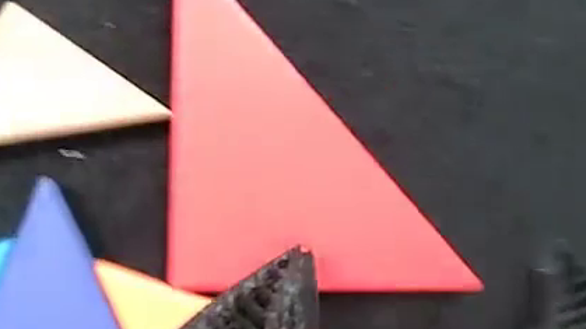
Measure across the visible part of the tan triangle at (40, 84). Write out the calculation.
Physical span ≈ 2.6 cm
Edge pixels: (29, 11), (48, 138)
Apparent span = √((48 − 29)² + (138 − 11)²) = 128 px
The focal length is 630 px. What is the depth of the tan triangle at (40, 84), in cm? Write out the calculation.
Depth = focal length × physical span / apparent span = 630 × 2.6 / 128 = 12.8 cm
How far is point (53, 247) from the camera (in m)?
0.129
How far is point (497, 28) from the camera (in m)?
0.163
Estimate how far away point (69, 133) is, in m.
0.133
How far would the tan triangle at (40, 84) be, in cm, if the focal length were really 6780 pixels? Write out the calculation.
Depth = focal length × physical span / apparent span = 6780 × 2.6 / 128 = 137.7 cm
